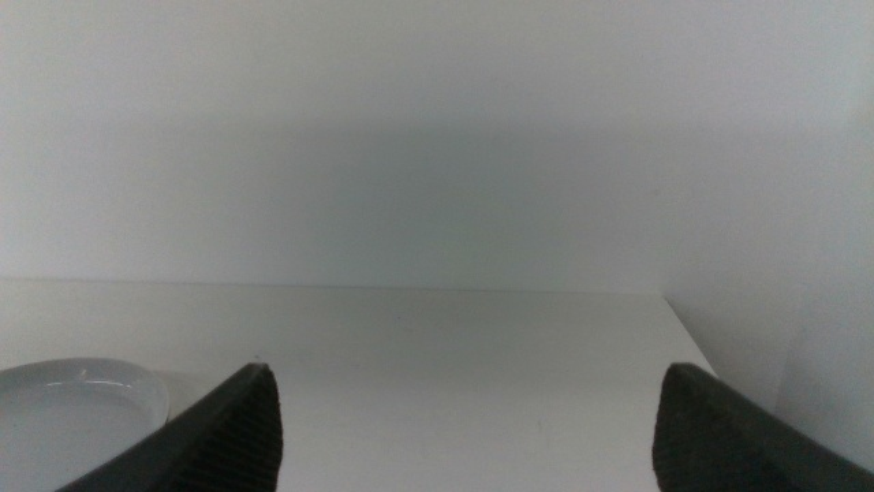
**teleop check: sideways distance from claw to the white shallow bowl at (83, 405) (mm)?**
left: 261 millimeters

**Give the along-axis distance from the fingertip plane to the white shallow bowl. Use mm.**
276 millimeters

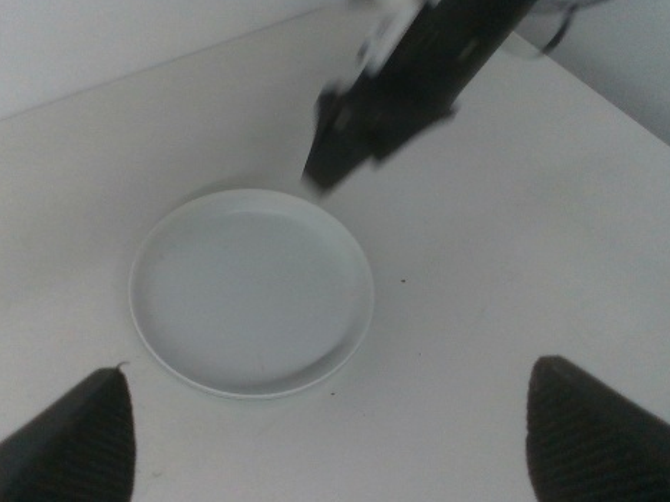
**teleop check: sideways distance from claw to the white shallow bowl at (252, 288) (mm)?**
left: 49 millimeters

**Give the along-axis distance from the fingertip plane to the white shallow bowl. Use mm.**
395 millimeters

